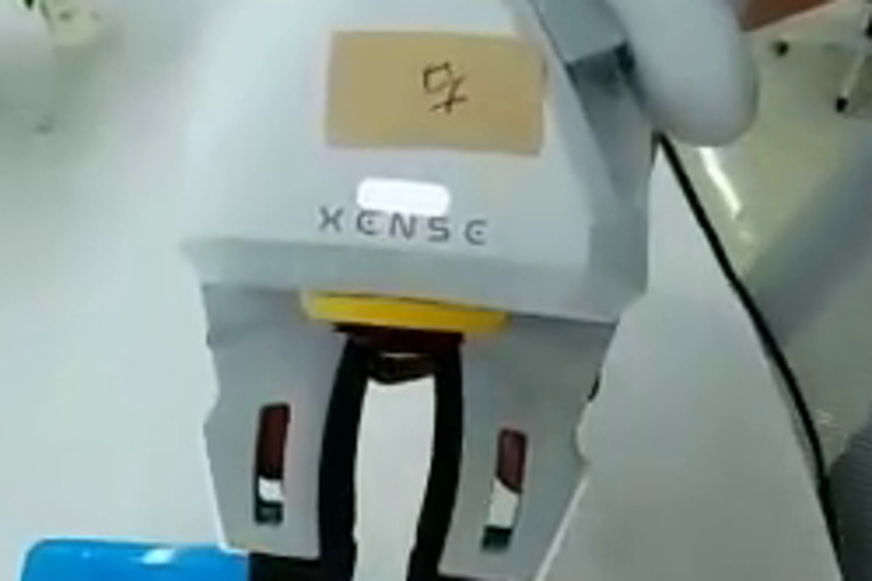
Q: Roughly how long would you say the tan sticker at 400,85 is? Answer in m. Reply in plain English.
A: At full length, the tan sticker at 400,85 measures close to 0.025m.
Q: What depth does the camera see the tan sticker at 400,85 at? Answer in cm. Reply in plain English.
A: The tan sticker at 400,85 appears at a camera distance of 8.4cm.
